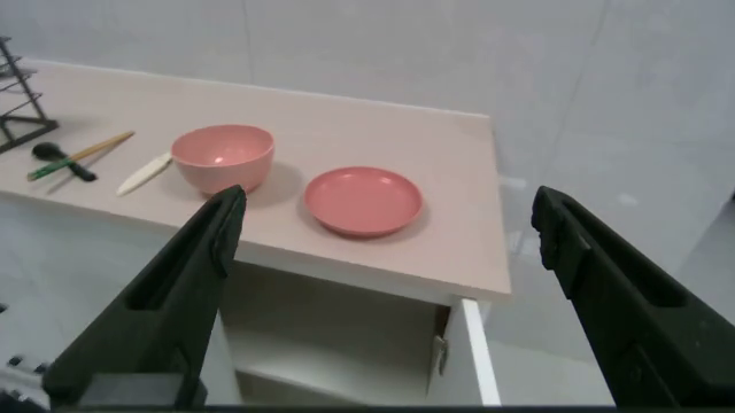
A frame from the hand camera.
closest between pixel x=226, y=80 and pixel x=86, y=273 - Pixel x=86, y=273
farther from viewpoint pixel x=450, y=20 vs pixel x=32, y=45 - Pixel x=32, y=45
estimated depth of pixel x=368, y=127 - 0.756 meters
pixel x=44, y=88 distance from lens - 0.920 meters
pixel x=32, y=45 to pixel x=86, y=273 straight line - 0.929 meters
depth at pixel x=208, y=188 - 0.502 meters
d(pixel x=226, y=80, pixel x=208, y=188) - 0.626 meters
